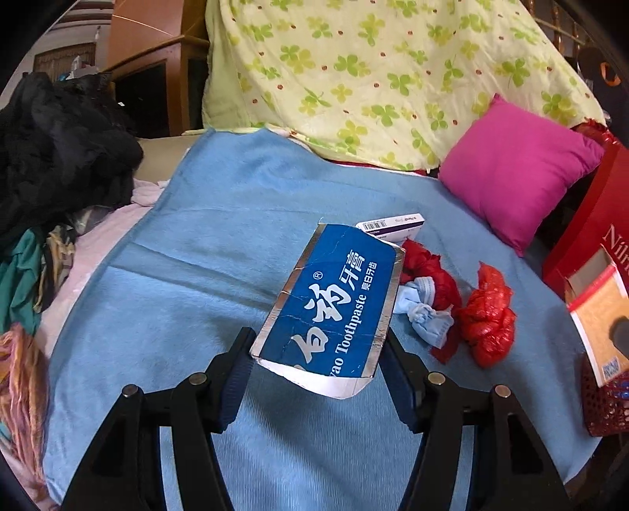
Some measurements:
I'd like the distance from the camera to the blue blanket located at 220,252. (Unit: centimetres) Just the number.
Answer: 30.3
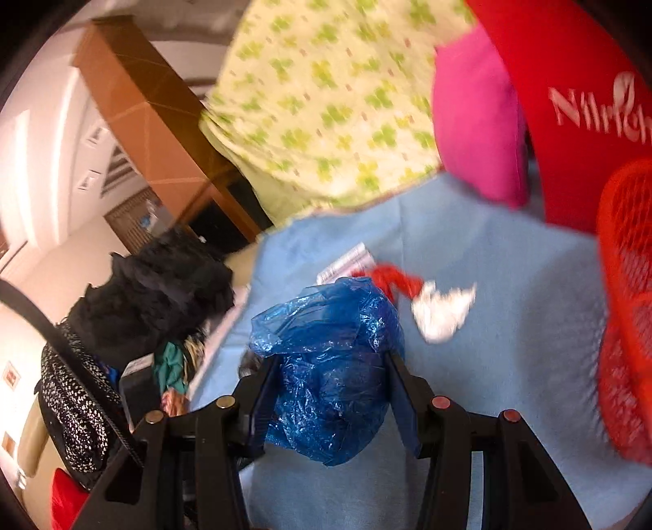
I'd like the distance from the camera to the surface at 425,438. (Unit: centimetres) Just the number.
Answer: 6.2
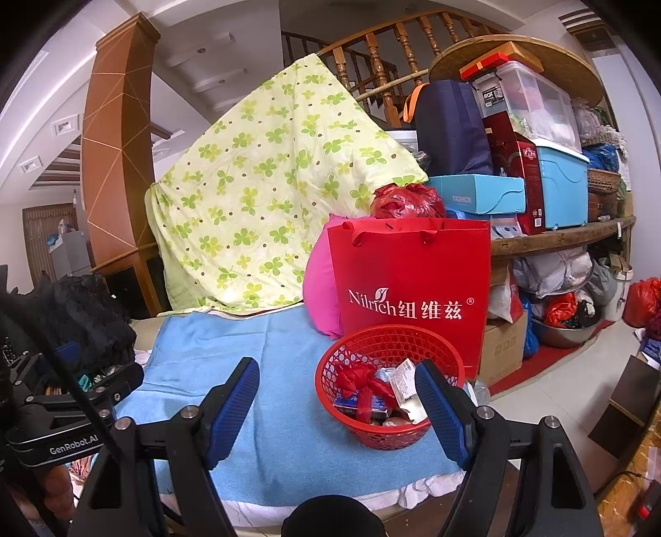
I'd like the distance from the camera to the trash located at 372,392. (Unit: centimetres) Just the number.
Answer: 39.1
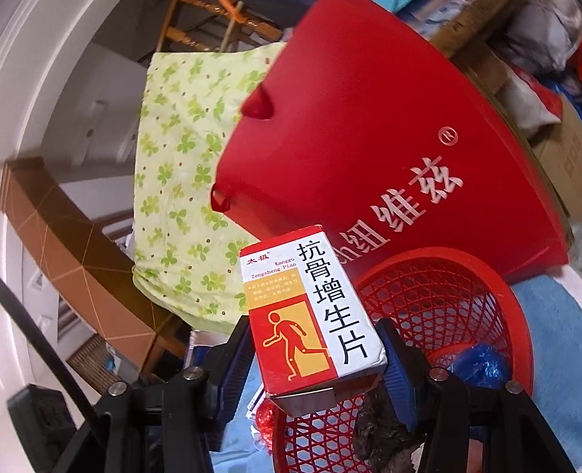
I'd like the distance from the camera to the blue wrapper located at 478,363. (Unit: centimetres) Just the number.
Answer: 17.1
